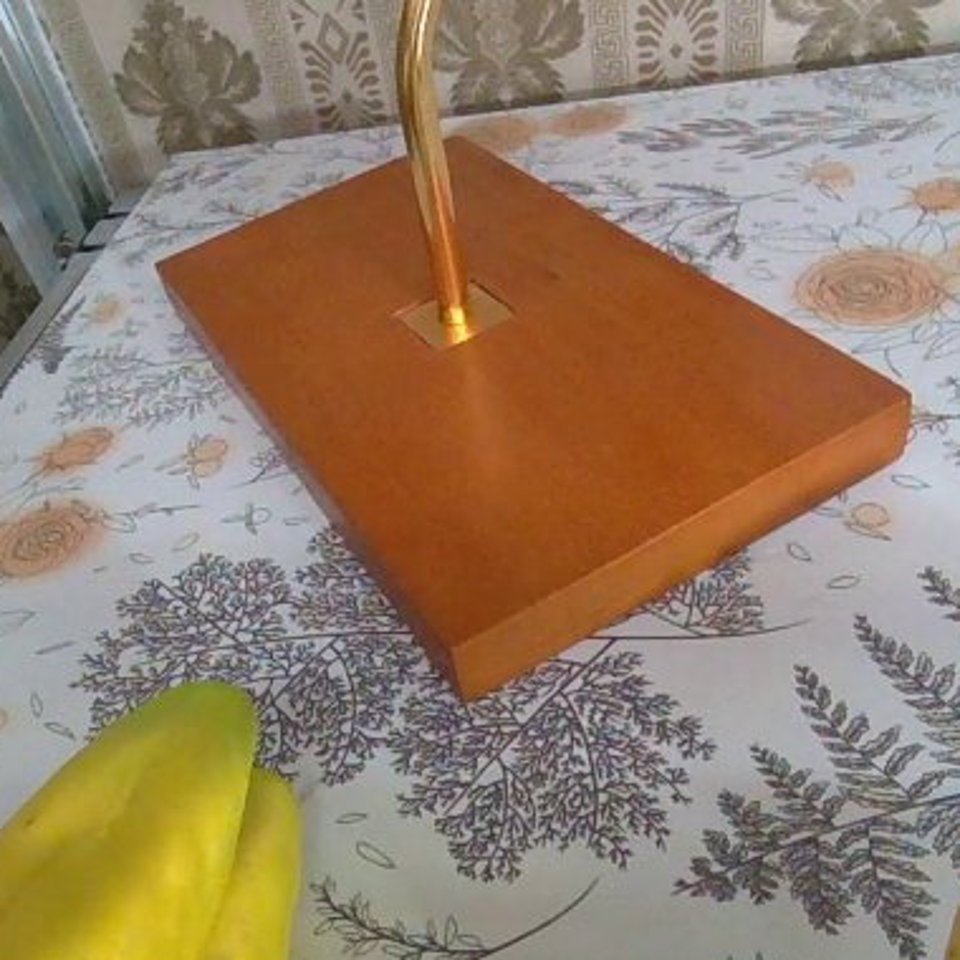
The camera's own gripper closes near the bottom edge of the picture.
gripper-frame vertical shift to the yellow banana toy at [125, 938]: 2.3cm down.
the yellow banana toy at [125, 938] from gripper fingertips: 5.3cm.
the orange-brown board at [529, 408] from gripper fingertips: 16.8cm.
